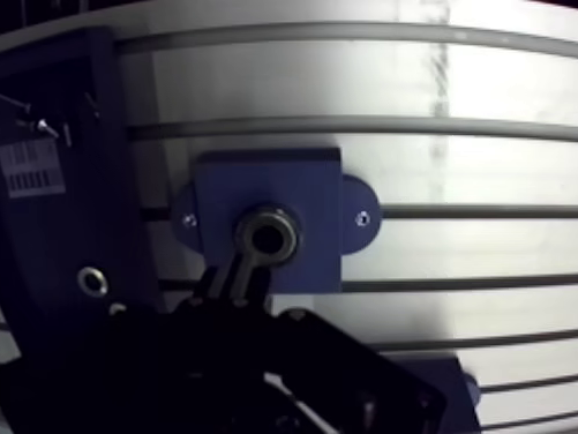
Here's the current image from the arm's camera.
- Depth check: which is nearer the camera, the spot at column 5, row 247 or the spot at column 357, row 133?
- The spot at column 357, row 133.
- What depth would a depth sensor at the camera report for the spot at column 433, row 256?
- Approx. 10.0 inches.
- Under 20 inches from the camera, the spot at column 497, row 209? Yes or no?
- Yes.
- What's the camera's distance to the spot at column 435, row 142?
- Approx. 8.9 inches.
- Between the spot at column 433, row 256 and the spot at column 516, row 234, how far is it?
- Approx. 2.2 inches.
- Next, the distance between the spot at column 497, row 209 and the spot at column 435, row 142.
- Approx. 2.3 inches.
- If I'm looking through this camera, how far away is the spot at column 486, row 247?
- Approx. 9.8 inches.
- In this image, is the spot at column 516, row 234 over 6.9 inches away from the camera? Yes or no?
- Yes.
